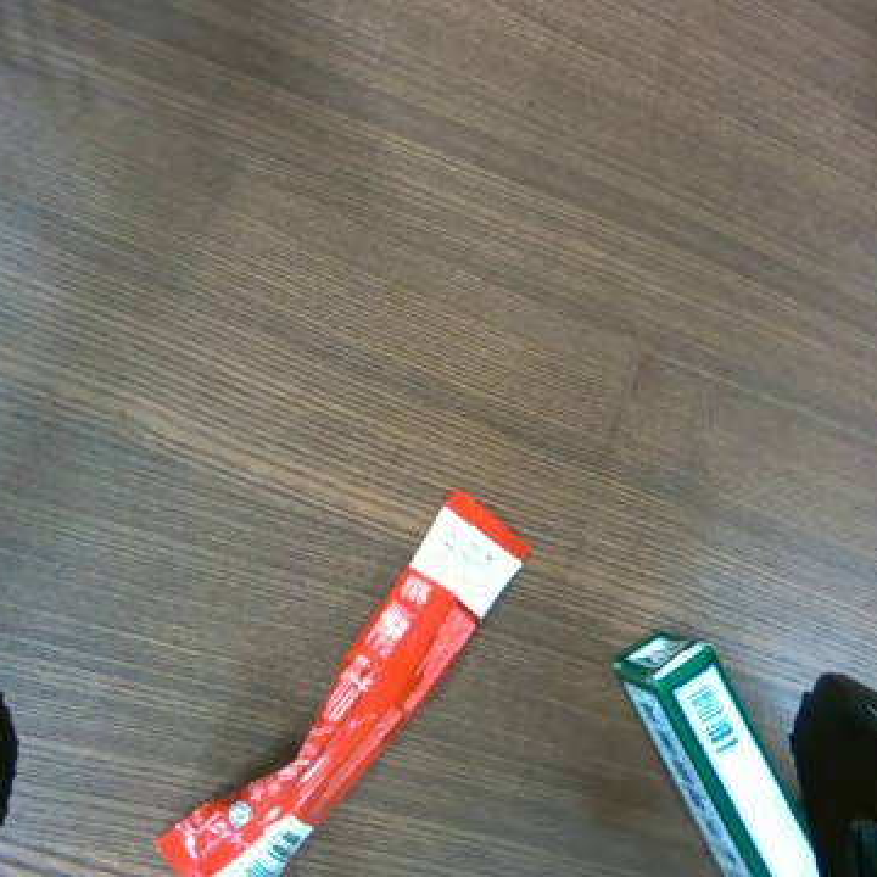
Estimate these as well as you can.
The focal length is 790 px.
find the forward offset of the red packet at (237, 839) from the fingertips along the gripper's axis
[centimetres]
That'd be 9.0 cm.
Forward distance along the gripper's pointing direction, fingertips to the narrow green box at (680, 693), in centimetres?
Close to 12.2 cm.
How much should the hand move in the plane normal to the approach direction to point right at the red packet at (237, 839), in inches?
Aligning the claw with the red packet at (237, 839) in the gripper frame takes 2.0 in to the left and 5.5 in down.
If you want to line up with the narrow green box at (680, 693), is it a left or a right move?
My answer: right.
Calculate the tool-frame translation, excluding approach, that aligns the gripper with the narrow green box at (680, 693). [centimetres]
Move the gripper 8.8 cm to the right and 11.2 cm down.
